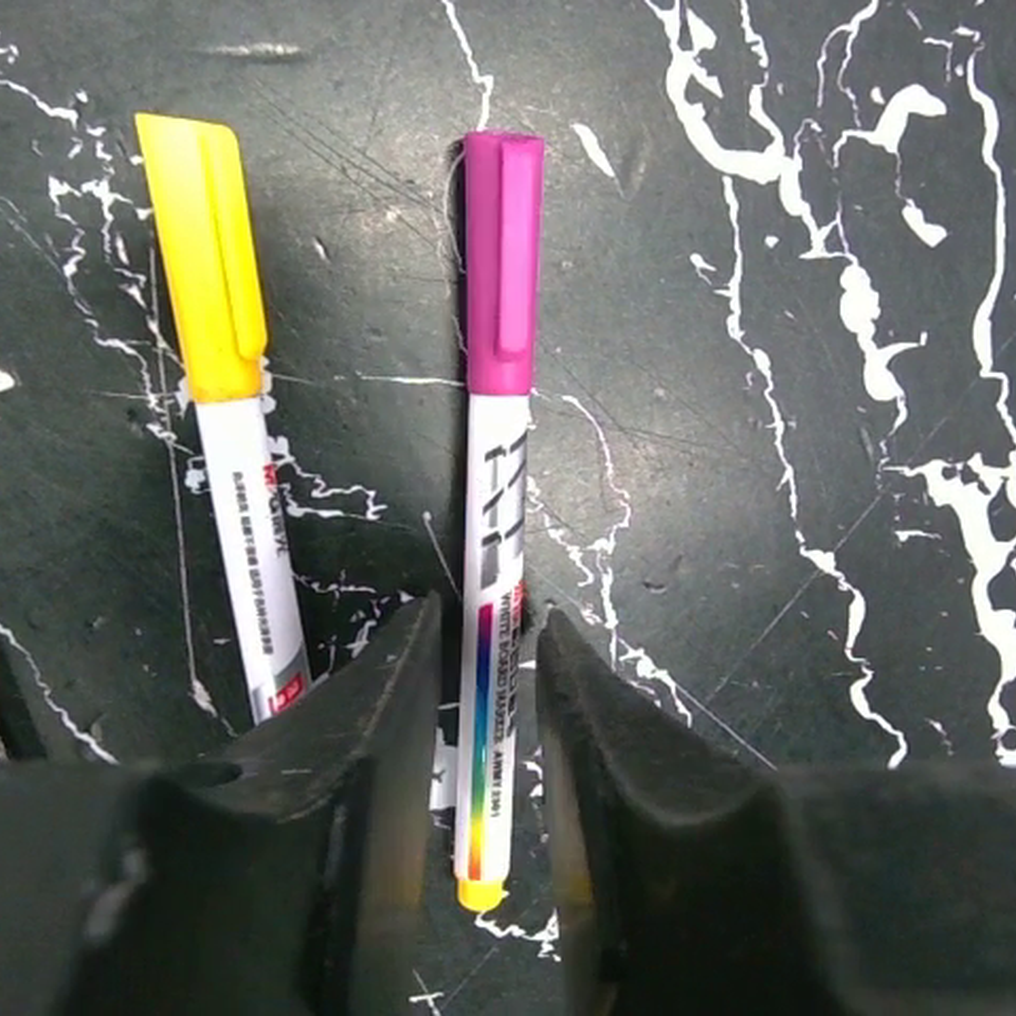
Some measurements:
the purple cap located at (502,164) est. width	0.01 m
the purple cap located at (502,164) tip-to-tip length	0.04 m
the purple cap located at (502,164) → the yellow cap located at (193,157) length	0.04 m
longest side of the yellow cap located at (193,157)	0.04 m
